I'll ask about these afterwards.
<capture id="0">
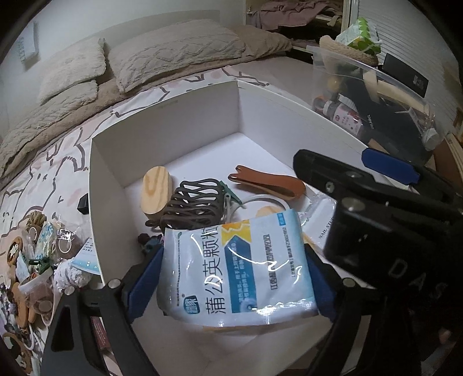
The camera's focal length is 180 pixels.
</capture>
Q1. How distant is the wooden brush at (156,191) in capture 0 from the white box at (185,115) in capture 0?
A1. About 12.8 centimeters

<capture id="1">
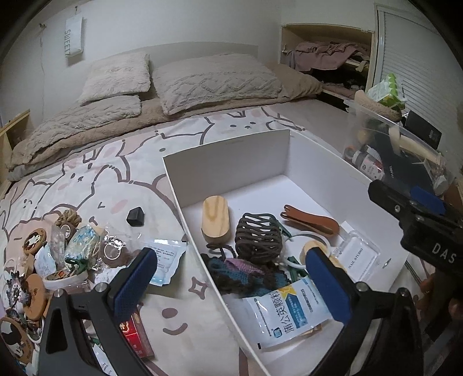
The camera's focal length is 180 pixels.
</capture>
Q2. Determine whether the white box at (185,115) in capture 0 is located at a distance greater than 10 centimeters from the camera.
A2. Yes

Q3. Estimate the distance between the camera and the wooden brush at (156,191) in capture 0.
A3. About 23.7 centimeters

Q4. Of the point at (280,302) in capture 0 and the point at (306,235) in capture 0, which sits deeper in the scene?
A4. The point at (306,235) in capture 0

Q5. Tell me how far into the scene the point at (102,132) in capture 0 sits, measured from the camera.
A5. About 18.9 centimeters

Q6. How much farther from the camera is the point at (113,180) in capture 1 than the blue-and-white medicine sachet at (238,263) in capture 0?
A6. 29.5 centimeters

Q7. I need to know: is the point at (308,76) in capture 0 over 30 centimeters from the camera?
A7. Yes

